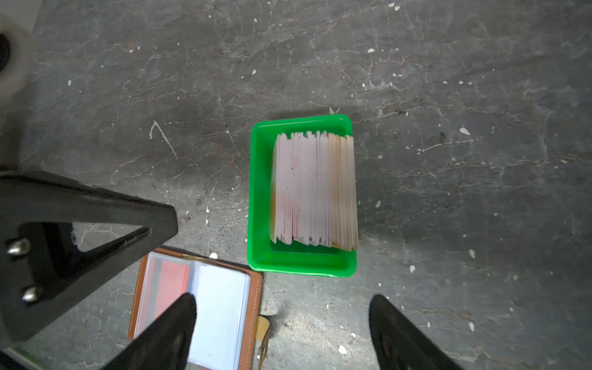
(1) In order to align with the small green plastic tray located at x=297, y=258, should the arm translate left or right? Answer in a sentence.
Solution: To bring the tool in line with the small green plastic tray, nudge it right.
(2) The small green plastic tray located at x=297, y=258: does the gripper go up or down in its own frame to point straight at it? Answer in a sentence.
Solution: For pointing at the small green plastic tray located at x=297, y=258, the required vertical shift in gripper coordinates is down.
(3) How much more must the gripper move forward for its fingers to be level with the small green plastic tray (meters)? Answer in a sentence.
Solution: For the fingertips to be even with the small green plastic tray, the arm must advance 0.083 m.
